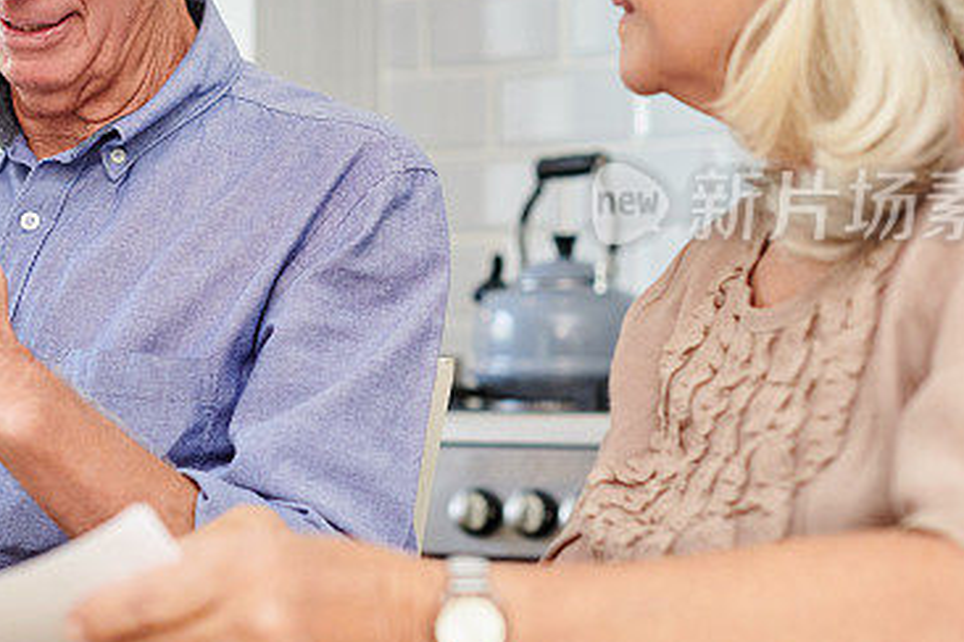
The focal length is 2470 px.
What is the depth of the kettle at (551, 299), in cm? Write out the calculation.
Edge pixels: (564, 153), (541, 407)
Physical size ≈ 30.1 cm
Size in pixels = sqrt((564 - 541)^2 + (407 - 153)^2) = 255 px
Depth = focal length * physical size / size in pixels = 2470 * 30.1 / 255 = 291.6 cm
